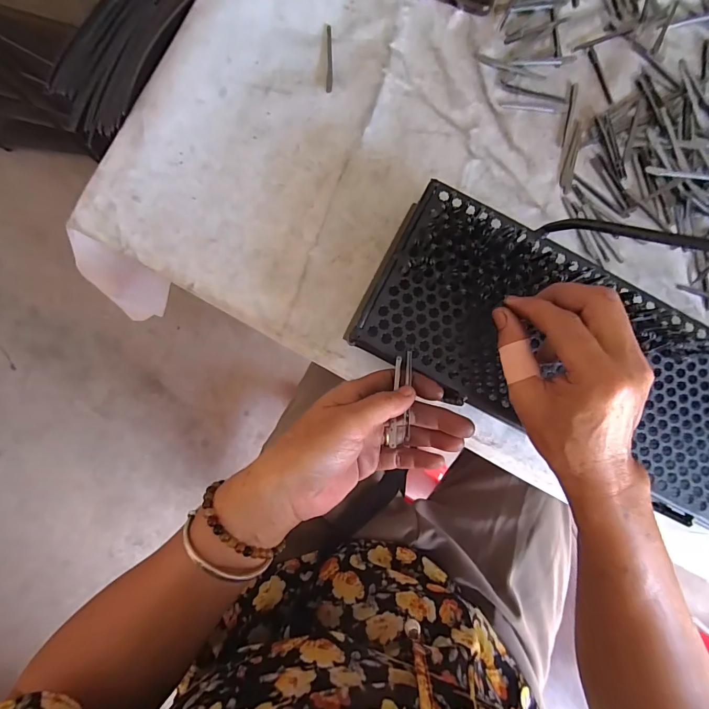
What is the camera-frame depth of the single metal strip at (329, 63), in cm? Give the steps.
Opposite edges: (329, 25), (329, 92)
Real span across the line of sight ≈ 6.4 cm
Span in the image = 92 - 25 = 67 px
Focal length ≈ 390 px
Distance from the camera = focal length * real span / span in the image = 390 * 6.4 / 67 = 37.3 cm
